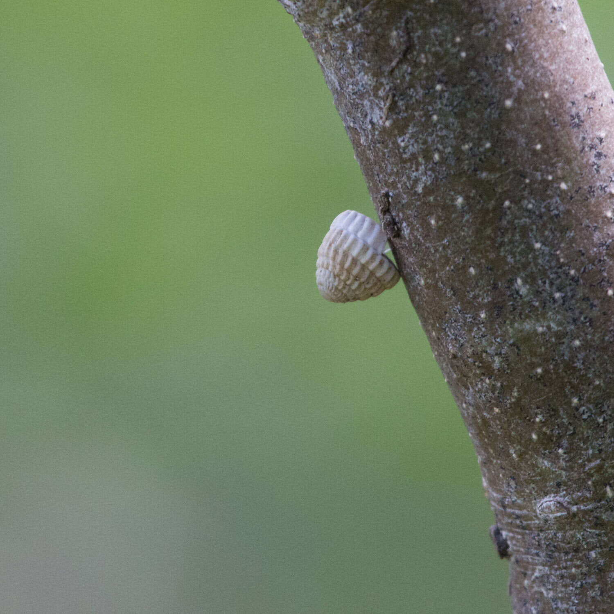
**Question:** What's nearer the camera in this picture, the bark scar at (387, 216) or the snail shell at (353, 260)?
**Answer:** the bark scar

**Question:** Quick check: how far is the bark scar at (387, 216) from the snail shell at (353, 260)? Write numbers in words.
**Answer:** two centimetres

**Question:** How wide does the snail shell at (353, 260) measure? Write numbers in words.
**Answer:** one centimetre

